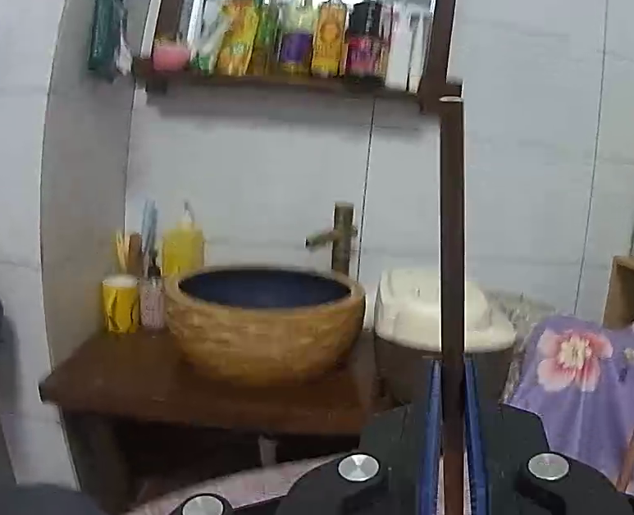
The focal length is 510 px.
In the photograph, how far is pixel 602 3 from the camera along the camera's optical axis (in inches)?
42.53

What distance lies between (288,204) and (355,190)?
0.536 ft

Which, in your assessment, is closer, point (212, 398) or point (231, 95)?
point (212, 398)

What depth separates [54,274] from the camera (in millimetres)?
863

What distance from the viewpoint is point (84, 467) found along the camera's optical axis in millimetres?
907

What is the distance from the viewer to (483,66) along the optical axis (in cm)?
112.8

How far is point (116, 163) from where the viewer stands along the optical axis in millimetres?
1113

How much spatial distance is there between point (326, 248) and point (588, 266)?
27.75 inches

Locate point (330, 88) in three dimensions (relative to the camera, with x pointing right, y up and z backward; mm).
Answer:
(19, 366, -1059)

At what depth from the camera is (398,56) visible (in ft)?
3.444

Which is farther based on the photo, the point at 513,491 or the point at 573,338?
the point at 573,338

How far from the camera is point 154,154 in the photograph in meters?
1.175

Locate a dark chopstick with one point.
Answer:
(453, 282)

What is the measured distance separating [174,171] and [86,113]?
303 millimetres

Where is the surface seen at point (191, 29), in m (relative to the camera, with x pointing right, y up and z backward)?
(-0.339, 0.547, -1.134)

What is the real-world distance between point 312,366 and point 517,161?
0.737 m

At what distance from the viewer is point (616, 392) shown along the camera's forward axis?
0.730 metres

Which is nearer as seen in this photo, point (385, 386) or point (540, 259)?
point (385, 386)
